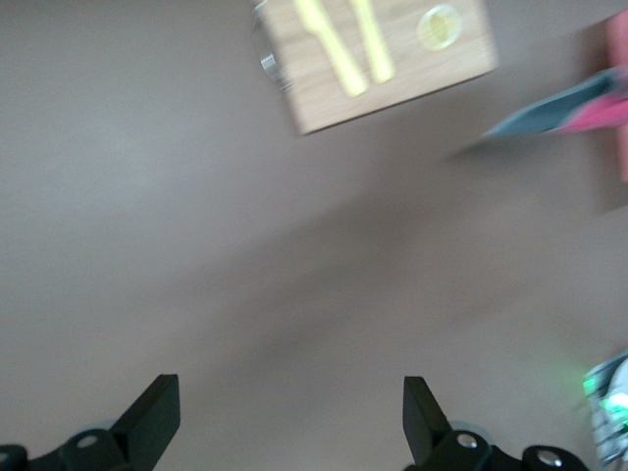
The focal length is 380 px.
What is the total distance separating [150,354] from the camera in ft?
1.660

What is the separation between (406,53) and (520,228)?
358 mm

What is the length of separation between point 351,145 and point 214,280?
0.276m

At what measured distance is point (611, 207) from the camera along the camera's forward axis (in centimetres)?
73.0

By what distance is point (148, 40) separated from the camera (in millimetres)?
470

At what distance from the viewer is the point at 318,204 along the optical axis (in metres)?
0.555

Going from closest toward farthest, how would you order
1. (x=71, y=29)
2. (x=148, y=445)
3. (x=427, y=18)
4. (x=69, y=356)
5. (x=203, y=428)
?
(x=148, y=445)
(x=71, y=29)
(x=69, y=356)
(x=203, y=428)
(x=427, y=18)

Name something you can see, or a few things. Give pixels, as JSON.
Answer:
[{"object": "cloth", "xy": [579, 103]}]

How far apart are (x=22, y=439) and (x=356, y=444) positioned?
0.460 meters

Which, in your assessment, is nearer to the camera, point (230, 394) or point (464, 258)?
point (230, 394)

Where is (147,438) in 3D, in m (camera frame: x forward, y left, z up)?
(0.123, 0.055, -0.065)

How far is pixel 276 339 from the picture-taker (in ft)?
1.821

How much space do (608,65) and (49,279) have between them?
967 mm

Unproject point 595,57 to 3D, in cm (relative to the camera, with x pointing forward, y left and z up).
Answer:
(68.2, -50.2, 33.0)

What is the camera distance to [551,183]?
681 mm

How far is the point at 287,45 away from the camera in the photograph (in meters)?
0.516

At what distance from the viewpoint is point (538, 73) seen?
0.649 metres

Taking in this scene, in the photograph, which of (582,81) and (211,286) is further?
(582,81)
